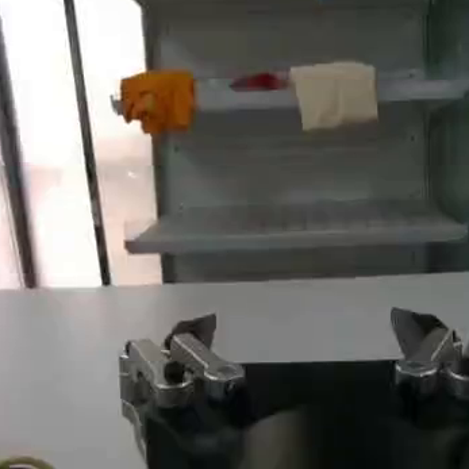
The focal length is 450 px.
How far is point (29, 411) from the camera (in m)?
0.35
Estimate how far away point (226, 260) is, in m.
1.55
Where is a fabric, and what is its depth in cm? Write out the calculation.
Location: (334, 85)
Edges: (297, 99), (375, 90)
Apparent size = sqrt((375 - 297)^2 + (99 - 90)^2) = 79 px
Actual size ≈ 19.1 cm
Distance from the camera = focal length * actual size / apparent size = 450 * 19.1 / 79 = 108.8 cm
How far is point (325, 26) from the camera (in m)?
1.44
